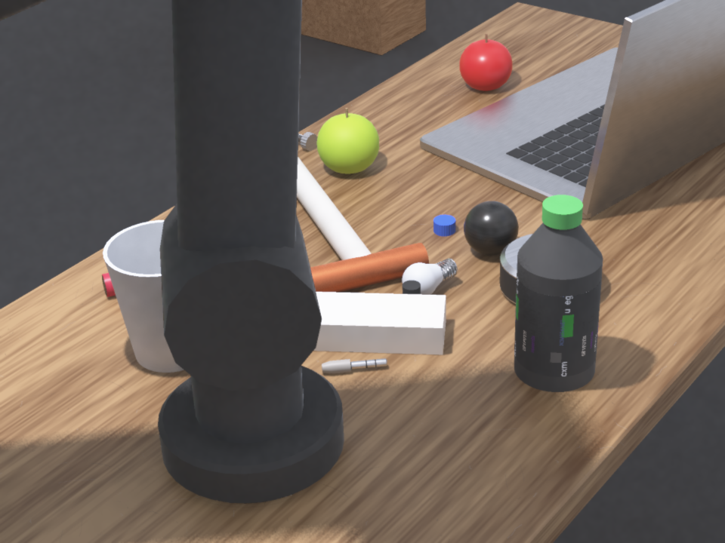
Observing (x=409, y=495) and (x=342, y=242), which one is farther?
(x=342, y=242)

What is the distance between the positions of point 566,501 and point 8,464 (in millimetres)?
413

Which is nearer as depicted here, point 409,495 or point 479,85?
point 409,495

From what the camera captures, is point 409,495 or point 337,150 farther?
point 337,150

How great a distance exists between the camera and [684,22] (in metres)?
1.22

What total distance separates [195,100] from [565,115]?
702 millimetres

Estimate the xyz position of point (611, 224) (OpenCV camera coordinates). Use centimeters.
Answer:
(23.6, -4.5, 128.1)

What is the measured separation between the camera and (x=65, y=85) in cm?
321.5

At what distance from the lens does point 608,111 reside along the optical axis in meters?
1.21

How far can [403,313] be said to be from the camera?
1116mm

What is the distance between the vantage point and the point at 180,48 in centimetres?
82.9

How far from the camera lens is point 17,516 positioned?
96.3 cm

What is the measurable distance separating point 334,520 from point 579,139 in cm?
60.8

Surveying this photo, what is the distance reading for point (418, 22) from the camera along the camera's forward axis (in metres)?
3.38

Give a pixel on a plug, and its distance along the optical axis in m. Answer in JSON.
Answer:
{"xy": [350, 365], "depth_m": 1.089}

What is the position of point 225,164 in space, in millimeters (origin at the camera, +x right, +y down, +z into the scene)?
(-86, -68, 850)

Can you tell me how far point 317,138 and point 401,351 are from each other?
1.119 ft

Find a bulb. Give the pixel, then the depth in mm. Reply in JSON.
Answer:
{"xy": [430, 274], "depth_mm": 1169}

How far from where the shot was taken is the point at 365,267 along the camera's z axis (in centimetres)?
118.8
